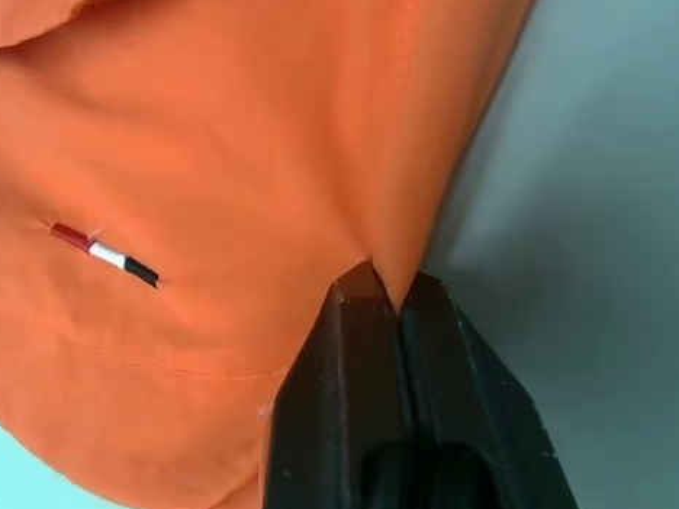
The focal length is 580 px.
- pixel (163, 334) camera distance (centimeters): 11.9
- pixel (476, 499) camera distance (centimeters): 6.1
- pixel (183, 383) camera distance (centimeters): 11.9
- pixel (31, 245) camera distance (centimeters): 13.1
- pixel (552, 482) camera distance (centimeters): 6.1
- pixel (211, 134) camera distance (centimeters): 10.4
